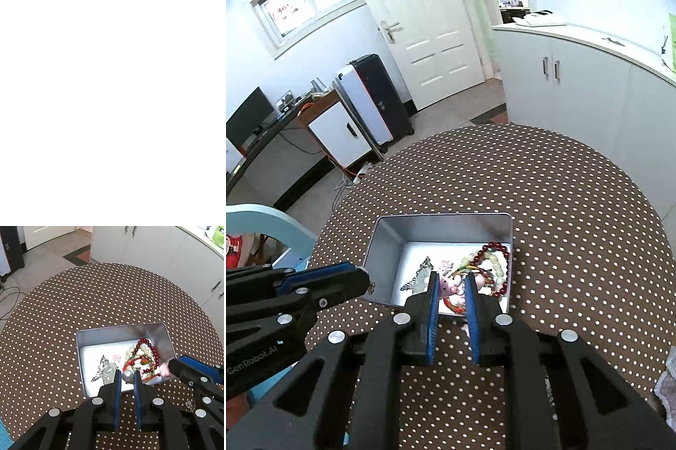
how far away is the surface at (178, 330) from the surface at (92, 261)
Round it.
Answer:
134 cm.
Which one is more distant from the lens: the silver metal tin at (91, 341) or the brown polka-dot table at (93, 302)?
Answer:
The brown polka-dot table.
Tell me if the surface at (178, 330) is beyond 17 cm from the camera.
Answer:
Yes.
